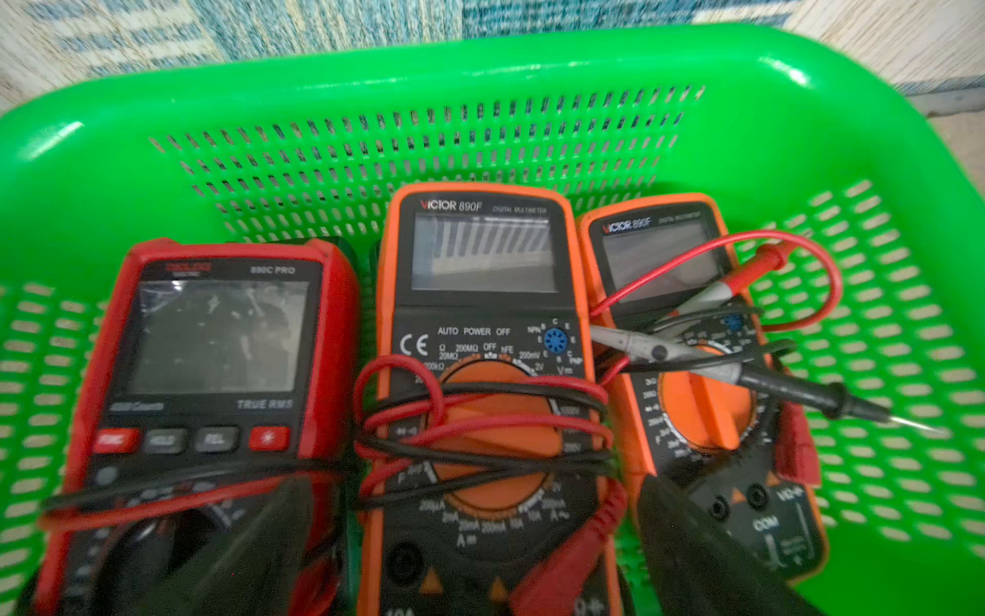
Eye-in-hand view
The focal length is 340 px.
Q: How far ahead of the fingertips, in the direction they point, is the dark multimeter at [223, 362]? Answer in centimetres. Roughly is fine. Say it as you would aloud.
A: Three centimetres.
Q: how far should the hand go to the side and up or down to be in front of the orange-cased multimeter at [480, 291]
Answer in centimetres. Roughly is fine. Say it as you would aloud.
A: Right by zero centimetres, then up by four centimetres.
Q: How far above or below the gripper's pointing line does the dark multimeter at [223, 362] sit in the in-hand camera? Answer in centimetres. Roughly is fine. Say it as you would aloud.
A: Up by two centimetres.
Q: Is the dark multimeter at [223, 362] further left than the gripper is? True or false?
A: True.
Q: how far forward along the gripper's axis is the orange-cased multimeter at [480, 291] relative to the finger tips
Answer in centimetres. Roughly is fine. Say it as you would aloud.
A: Five centimetres.
